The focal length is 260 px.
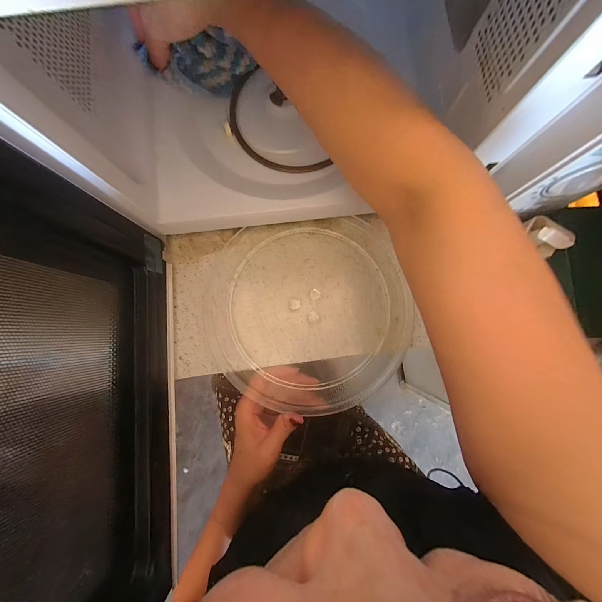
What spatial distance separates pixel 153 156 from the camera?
0.884 ft

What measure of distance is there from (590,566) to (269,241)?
1.071ft

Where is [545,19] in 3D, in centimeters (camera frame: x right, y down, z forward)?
(13.7, -15.8, 14.6)

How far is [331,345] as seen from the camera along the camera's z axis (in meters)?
0.310

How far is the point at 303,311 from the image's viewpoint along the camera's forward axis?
31.3 centimetres

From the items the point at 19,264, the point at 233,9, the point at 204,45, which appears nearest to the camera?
the point at 19,264

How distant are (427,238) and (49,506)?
30.8 centimetres

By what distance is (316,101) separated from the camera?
191 mm

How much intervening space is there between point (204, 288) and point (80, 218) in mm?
139

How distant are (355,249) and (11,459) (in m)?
0.329

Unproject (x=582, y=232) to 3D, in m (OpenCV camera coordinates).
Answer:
(0.367, -0.090, 0.340)

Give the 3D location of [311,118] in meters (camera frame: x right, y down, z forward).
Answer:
(0.008, -0.144, 0.205)

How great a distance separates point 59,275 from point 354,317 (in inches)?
10.74

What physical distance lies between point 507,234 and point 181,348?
325 millimetres

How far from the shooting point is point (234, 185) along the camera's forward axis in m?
0.300

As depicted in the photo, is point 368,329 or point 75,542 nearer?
point 75,542

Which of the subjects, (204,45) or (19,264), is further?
(204,45)

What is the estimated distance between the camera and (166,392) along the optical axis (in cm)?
28.5

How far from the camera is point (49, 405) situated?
0.176 m

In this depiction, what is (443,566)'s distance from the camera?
0.084 metres

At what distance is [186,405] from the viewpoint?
1028 millimetres

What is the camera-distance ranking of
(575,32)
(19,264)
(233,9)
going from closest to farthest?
(575,32) → (19,264) → (233,9)

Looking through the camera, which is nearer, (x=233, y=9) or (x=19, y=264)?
(x=19, y=264)
